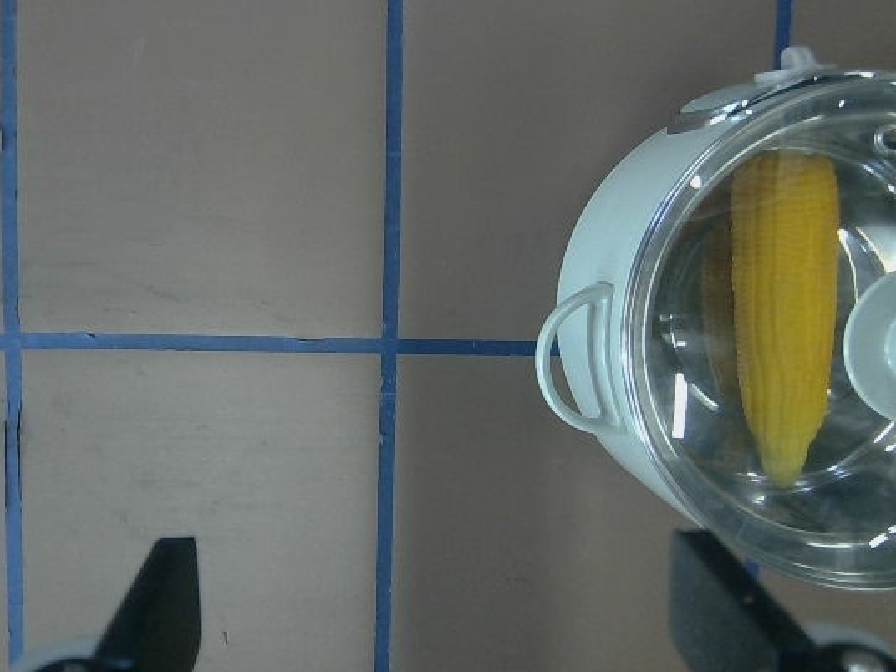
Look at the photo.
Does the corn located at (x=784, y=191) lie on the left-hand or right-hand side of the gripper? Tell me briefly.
Pretty sure it's right.
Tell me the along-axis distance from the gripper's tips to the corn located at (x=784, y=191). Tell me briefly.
9.5 inches forward.
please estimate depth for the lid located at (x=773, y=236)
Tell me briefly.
Somewhere near 15.6 inches.
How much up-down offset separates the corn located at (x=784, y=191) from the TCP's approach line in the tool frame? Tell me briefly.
Approximately 2.9 inches up.
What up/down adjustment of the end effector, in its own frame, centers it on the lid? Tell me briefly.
2.0 inches up in the wrist view.
